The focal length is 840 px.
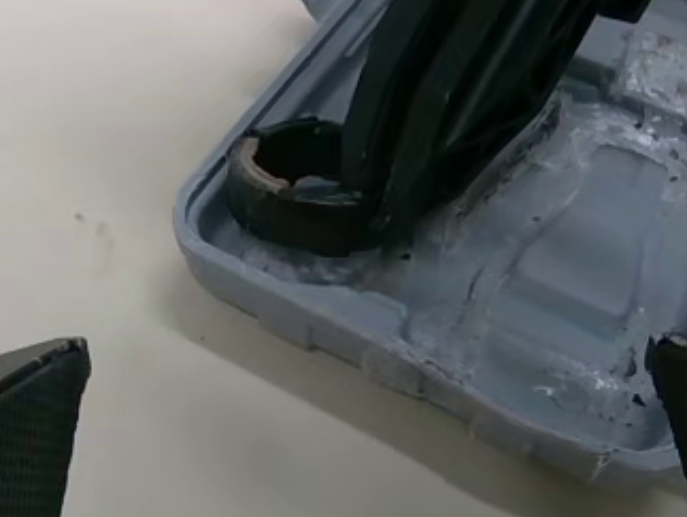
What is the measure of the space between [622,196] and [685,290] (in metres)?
0.031

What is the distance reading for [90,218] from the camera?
22.1 cm

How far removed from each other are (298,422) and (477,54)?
0.285ft

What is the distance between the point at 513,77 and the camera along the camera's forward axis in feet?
0.560

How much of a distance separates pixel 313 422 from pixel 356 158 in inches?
2.32

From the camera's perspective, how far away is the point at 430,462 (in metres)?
0.182

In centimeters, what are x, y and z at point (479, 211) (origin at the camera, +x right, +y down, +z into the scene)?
(3.3, -1.1, 21.1)

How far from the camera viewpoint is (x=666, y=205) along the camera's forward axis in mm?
218

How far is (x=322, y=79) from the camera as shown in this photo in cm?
22.3

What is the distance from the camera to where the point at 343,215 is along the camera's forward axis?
0.600ft

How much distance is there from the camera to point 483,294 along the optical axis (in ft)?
0.646

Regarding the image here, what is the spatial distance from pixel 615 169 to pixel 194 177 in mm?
111

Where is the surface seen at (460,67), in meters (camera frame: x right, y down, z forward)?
(0.022, -0.037, 0.168)

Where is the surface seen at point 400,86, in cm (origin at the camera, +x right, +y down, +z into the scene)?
(1.1, -3.5, 17.5)

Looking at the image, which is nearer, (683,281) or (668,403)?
(668,403)

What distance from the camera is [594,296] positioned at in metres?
0.199

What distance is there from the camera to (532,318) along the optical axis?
19.5 cm

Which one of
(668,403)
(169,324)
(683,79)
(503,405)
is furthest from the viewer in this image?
(683,79)

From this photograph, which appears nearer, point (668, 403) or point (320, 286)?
point (668, 403)

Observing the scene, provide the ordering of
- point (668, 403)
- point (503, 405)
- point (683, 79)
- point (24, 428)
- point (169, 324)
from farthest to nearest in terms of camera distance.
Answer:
point (683, 79) → point (169, 324) → point (503, 405) → point (668, 403) → point (24, 428)

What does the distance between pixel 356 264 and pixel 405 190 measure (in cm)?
2.6
